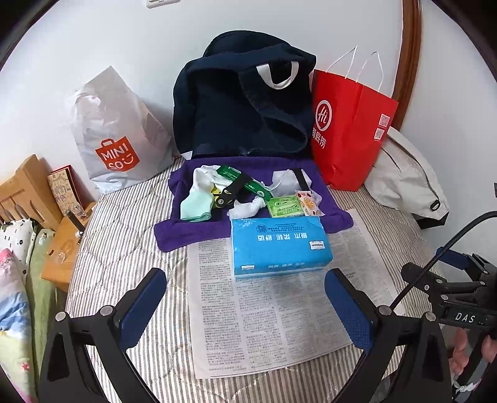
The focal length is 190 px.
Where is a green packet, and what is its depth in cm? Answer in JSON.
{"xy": [285, 206], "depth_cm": 36.6}
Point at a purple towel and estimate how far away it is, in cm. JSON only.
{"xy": [173, 232], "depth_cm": 32.2}
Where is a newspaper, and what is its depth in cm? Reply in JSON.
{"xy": [263, 323], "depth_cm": 25.2}
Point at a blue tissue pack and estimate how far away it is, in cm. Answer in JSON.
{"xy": [268, 246], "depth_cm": 27.7}
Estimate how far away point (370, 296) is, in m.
0.271
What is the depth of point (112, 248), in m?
0.324
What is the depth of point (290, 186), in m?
0.410
